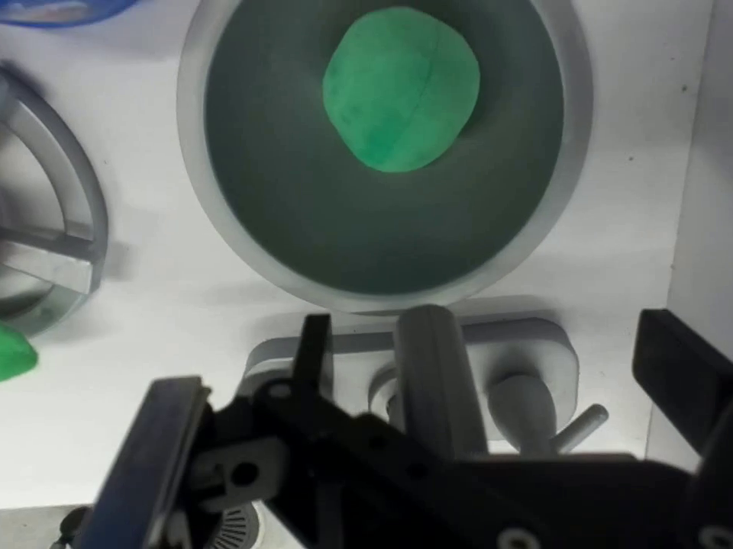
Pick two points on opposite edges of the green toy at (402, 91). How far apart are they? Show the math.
True size ≈ 5.8 cm
Edge pixels: (335, 50), (462, 129)
Size in pixels = √((462 - 335)² + (129 - 50)²) = 150 px
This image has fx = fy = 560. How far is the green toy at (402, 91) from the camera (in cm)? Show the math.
Distance = focal length × true size / size in pixels = 560 × 5.8 / 150 = 21.7 cm
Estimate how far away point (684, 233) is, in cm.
23.9
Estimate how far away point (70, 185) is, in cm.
23.0
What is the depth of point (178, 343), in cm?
27.4
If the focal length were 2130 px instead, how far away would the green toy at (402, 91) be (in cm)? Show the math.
Distance = focal length × true size / size in pixels = 2130 × 5.8 / 150 = 82.4 cm
